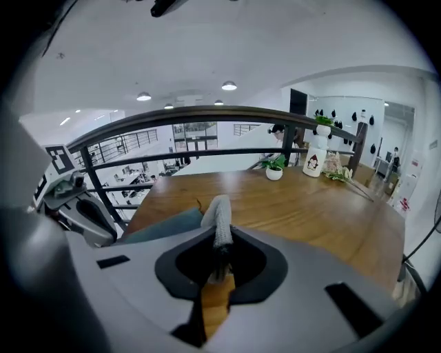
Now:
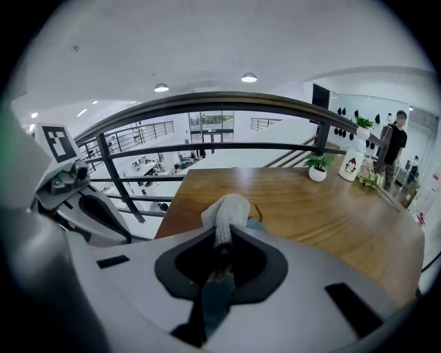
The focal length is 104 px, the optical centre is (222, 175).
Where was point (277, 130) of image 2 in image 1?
[257, 134]
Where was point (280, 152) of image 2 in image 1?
[260, 156]
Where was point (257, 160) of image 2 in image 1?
[238, 165]
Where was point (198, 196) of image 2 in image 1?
[162, 198]
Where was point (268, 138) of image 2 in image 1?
[247, 143]
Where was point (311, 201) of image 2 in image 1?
[261, 198]
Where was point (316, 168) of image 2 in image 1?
[271, 168]
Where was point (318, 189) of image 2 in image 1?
[272, 187]
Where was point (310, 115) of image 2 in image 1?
[272, 119]
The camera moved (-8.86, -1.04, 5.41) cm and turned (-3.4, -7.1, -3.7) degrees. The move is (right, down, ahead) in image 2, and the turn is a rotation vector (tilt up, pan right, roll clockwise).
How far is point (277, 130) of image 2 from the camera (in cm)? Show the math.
Match in image 1: (257, 134)
Lens distortion: too large to triangulate
Estimated depth ≈ 188.5 cm
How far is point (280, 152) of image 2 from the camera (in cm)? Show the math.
Match in image 1: (260, 156)
Lens distortion: small
Without the rotation = (260, 156) rotated by (3.4, 7.1, 3.7) degrees = (277, 151)
Shift in x = 277 − 280 = -3 px, too small to triangulate
Estimated depth ≈ 210.0 cm
